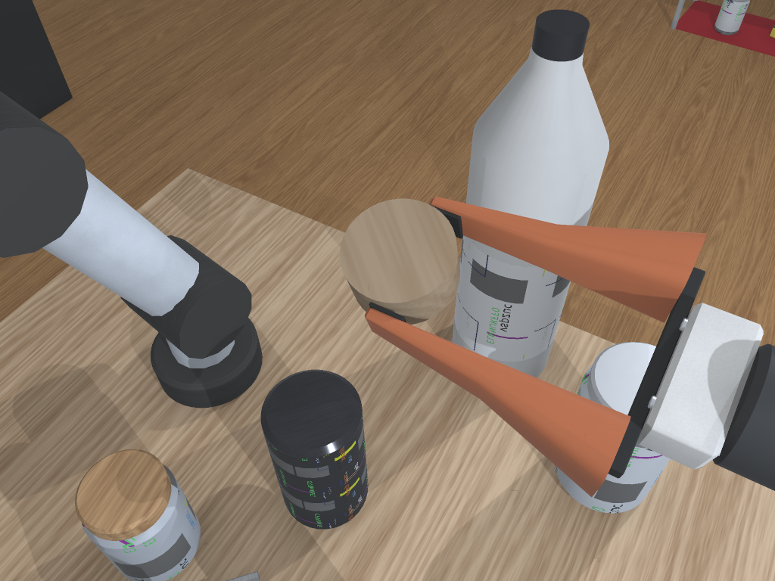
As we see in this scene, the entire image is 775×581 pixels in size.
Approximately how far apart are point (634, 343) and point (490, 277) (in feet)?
0.359

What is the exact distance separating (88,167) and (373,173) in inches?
29.24

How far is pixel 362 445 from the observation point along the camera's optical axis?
1.508 feet

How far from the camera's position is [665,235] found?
263 millimetres

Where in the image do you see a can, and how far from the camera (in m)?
(317, 447), 0.417 m

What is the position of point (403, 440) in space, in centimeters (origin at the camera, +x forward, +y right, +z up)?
(55.5, 1.3, -12.4)

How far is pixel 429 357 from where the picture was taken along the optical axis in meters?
0.272

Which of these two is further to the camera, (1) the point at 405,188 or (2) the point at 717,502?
(1) the point at 405,188

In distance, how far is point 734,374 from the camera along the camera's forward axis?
0.801 feet

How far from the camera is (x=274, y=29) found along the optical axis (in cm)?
221.0

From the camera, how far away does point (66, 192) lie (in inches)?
13.69

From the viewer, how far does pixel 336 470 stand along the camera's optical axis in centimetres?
43.8

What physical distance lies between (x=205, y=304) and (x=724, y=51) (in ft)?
6.938

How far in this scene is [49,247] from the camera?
0.399 m

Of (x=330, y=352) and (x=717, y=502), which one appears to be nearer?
(x=717, y=502)

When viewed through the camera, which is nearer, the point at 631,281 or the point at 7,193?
the point at 631,281

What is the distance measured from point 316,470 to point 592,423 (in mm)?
236

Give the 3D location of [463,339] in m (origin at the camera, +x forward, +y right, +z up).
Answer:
(0.570, 0.064, -0.041)

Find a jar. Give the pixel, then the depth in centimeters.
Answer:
(138, 515), 41.8 centimeters
